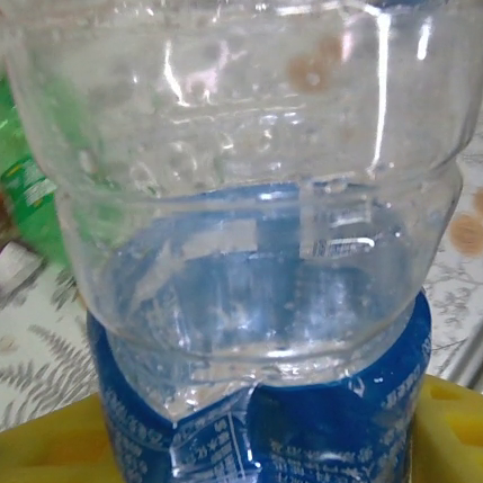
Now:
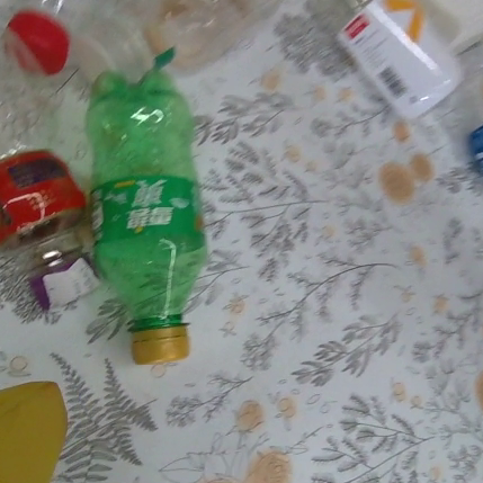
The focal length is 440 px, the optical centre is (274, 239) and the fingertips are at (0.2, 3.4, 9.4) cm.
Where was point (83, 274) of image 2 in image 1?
[14, 255]
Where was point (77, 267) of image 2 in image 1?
[6, 251]
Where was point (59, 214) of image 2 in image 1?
out of view
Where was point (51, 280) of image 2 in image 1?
out of view
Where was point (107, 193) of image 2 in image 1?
[6, 183]
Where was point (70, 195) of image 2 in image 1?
out of view
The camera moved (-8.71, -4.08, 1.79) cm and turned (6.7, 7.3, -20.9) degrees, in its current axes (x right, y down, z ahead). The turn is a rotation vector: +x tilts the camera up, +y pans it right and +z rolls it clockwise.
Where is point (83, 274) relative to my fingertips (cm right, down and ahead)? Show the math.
In image 1: (14, 255)
Lens distortion: small
Corrected for the turn = (14, 255) rotated by (-6.7, -7.3, 20.9) degrees = (-63, 196)
Parallax in x = -63 - 83 = -146 px
Pixels from centre = -63 - 274 = -337 px
Depth = (focal length * move right - pixels from centre * move ahead) / parallax = (440 * (-8.71) - (-337) * 1.79) / (-146) = (-3832.4 - (-603.23)) / (-146) = -3229.17 / (-146) = 22.1 cm
Right of the camera = (x - centre x) * depth / focal length = (83 - 274) * 22.1 / 440 = -9.6 cm
Down from the camera = (y - centre y) * depth / focal length = (274 - 239) * 22.1 / 440 = 1.8 cm
From the fingertips = (right, down, depth) - fingertips = (-9.6, 1.8, 22.1) - (0.2, 3.4, 9.4) = (-9.8, -1.6, 12.7) cm
If I closed now, would that point be between the fingertips? no
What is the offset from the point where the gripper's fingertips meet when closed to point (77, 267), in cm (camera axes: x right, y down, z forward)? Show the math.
In image 1: (6, 251)
Lens distortion: small
Corrected for the turn = (6, 251) rotated by (-6.7, -7.3, 20.9) degrees = (-70, 189)
Parallax in x = -70 - 77 = -147 px
Pixels from centre = -70 - 274 = -344 px
Depth = (focal length * move right - pixels from centre * move ahead) / parallax = (440 * (-8.71) - (-344) * 1.79) / (-147) = (-3832.4 - (-615.76)) / (-147) = -3216.64 / (-147) = 21.9 cm
Right of the camera = (x - centre x) * depth / focal length = (77 - 274) * 21.9 / 440 = -9.8 cm
Down from the camera = (y - centre y) * depth / focal length = (267 - 239) * 21.9 / 440 = 1.4 cm
From the fingertips = (right, down, depth) - fingertips = (-9.8, 1.4, 21.9) - (0.2, 3.4, 9.4) = (-10.0, -2.0, 12.5) cm
If I closed now, would that point be between the fingertips? no
